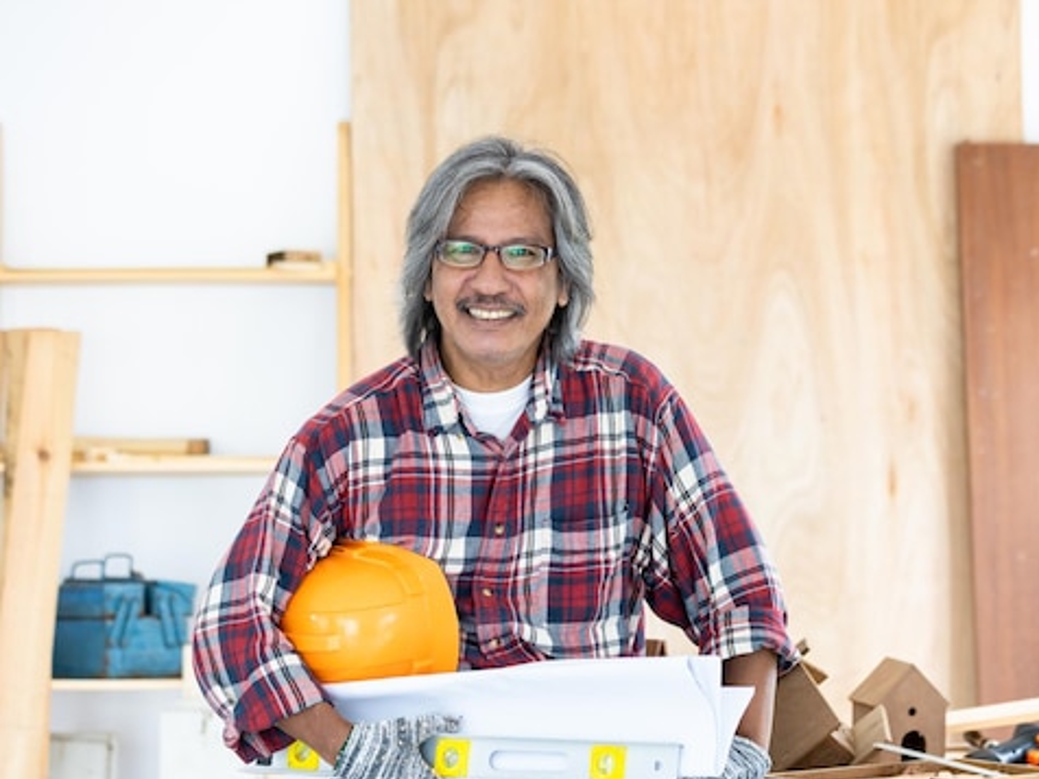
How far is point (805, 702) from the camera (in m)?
3.098
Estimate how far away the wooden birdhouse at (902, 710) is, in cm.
326.6
